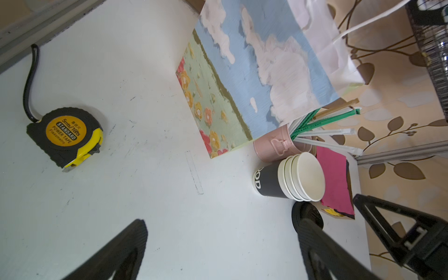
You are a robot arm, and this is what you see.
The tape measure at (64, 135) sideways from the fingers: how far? left: 21.6 cm
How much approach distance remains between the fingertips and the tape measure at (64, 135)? 13.5 cm
